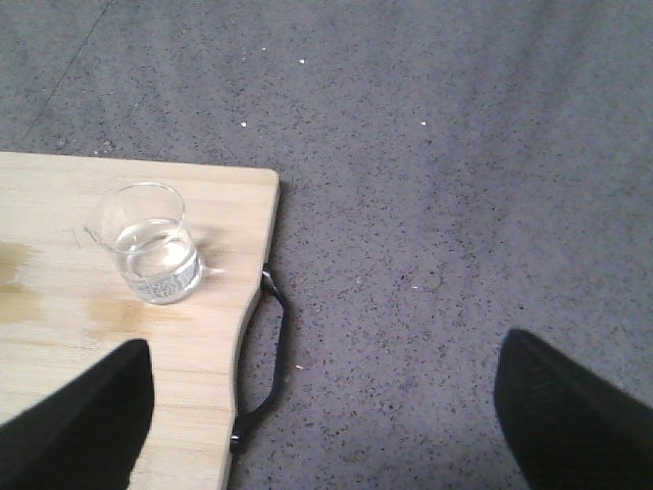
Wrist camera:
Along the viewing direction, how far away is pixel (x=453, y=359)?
12.1 inches
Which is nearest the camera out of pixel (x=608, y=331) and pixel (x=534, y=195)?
pixel (x=608, y=331)
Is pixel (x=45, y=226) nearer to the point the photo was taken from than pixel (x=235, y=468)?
nope
